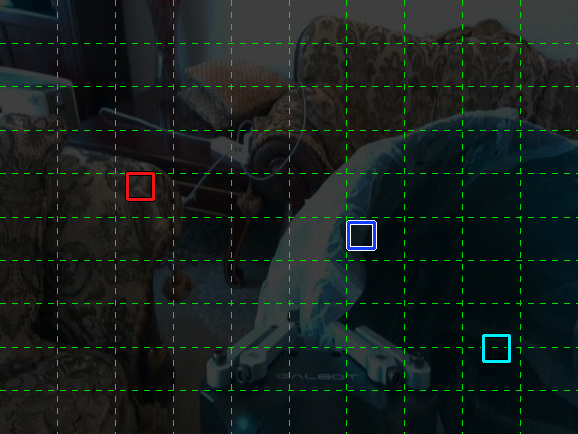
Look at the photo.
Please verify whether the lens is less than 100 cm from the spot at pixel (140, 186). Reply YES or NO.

YES

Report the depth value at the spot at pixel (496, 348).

26.0 cm

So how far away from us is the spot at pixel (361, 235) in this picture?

17.7 cm

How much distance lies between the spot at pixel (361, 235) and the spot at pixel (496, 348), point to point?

18.1 cm

